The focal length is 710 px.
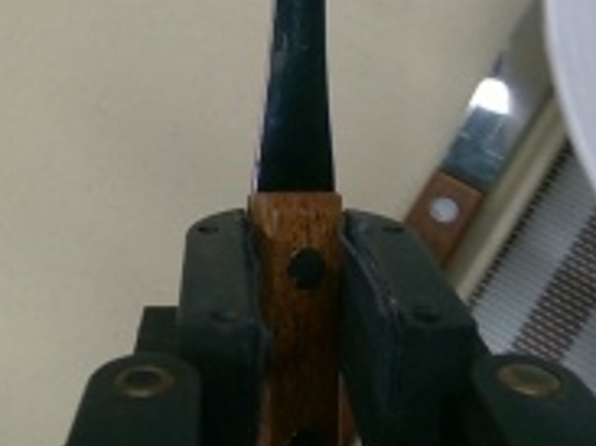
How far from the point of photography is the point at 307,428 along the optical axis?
0.090 m

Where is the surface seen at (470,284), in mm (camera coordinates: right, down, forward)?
(38, 14, 161)

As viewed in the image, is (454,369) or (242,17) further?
(242,17)

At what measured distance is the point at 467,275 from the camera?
6.33 inches

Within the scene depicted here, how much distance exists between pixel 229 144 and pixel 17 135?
6.2 cm

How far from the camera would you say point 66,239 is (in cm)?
18.7

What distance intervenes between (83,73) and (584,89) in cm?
12.9

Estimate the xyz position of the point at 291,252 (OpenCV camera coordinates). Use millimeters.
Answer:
(-1, 4, 89)

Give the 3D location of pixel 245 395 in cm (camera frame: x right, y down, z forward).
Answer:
(-0.5, 1.8, 7.3)

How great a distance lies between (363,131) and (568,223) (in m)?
0.053

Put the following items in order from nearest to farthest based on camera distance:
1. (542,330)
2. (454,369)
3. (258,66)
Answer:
(454,369)
(542,330)
(258,66)

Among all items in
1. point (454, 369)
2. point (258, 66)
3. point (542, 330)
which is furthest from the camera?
point (258, 66)

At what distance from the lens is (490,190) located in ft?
0.556

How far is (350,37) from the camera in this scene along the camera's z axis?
7.42 inches

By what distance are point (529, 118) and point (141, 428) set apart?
0.139 metres

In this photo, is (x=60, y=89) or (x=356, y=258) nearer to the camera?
(x=356, y=258)

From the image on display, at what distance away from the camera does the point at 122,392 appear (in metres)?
0.065

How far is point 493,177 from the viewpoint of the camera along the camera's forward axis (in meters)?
0.170

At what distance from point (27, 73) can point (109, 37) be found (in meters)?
0.026

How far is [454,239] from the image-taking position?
0.163 m

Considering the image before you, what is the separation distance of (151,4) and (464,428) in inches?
6.34

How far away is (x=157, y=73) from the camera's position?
0.193 metres

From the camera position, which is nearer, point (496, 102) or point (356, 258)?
point (356, 258)
